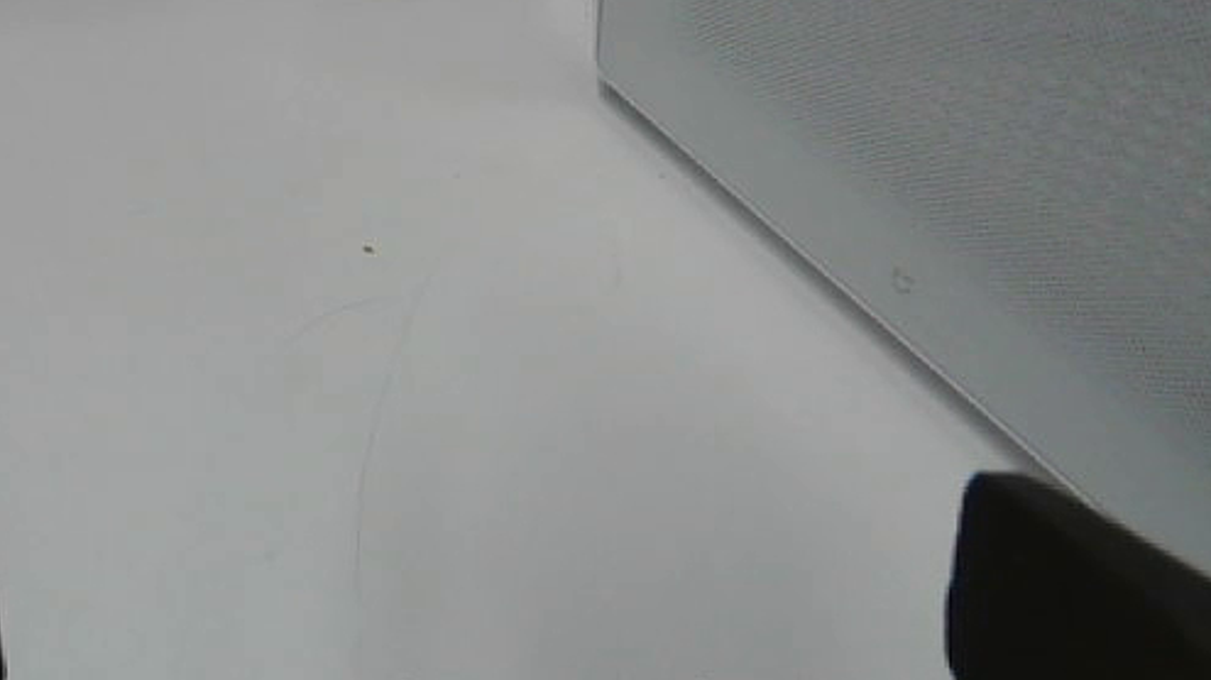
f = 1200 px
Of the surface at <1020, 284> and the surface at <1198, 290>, the surface at <1198, 290> is higher.
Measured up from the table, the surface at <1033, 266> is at eighty-one millimetres.
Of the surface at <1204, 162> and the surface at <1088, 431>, the surface at <1088, 431> is lower.
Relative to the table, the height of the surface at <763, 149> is forty-two millimetres.
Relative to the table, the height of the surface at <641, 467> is zero millimetres.
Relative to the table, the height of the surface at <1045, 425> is twenty-three millimetres.
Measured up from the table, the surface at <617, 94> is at zero millimetres.
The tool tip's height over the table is two hundred fifty-two millimetres.
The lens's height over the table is three hundred sixty-five millimetres.
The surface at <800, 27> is one hundred four millimetres above the table.
